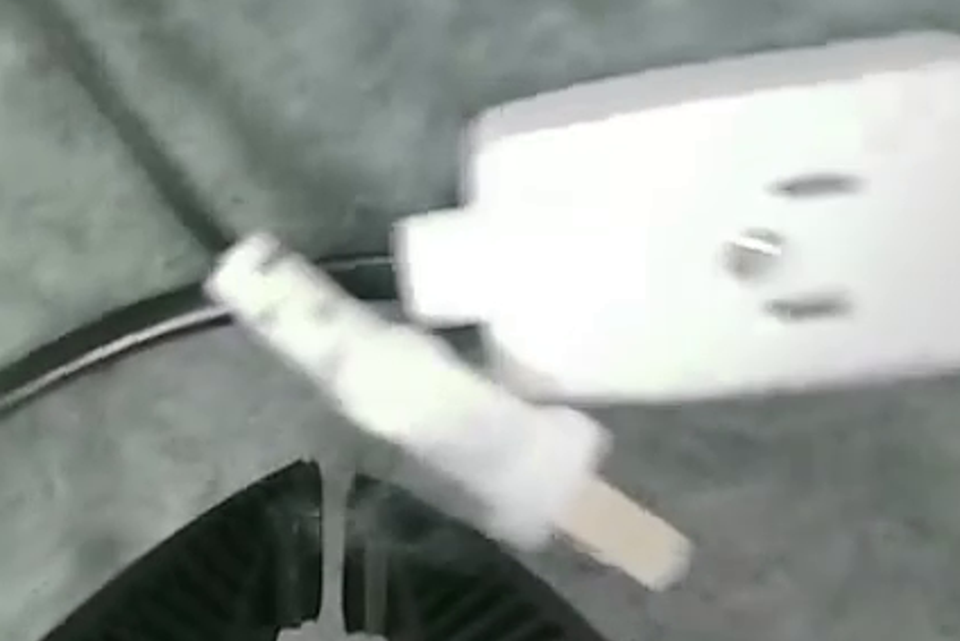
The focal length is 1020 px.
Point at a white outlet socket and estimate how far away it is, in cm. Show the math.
Location: (755, 223)
Edge pixels: (719, 62), (758, 393)
Size in pixels = sqrt((758 - 719)**2 + (393 - 62)**2) = 333 px
True size ~ 3.6 cm
Distance = focal length * true size / size in pixels = 1020 * 3.6 / 333 = 11.0 cm
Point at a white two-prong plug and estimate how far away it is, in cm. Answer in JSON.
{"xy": [417, 392], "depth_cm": 10.6}
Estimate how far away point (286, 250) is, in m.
0.120
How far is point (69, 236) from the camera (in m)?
0.118
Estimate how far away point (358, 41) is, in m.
0.112
